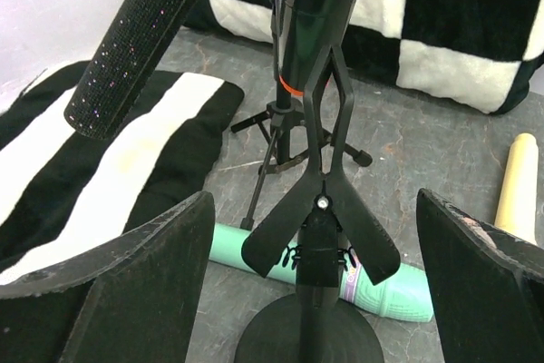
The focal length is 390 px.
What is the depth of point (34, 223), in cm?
33.9
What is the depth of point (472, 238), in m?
0.10
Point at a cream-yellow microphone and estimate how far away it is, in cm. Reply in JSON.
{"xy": [519, 181], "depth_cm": 41.1}
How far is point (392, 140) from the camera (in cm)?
49.4
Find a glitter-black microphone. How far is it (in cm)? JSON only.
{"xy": [131, 32], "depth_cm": 26.2}
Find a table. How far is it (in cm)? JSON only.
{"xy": [437, 141], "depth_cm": 50.0}
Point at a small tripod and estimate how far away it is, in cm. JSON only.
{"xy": [285, 127], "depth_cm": 37.9}
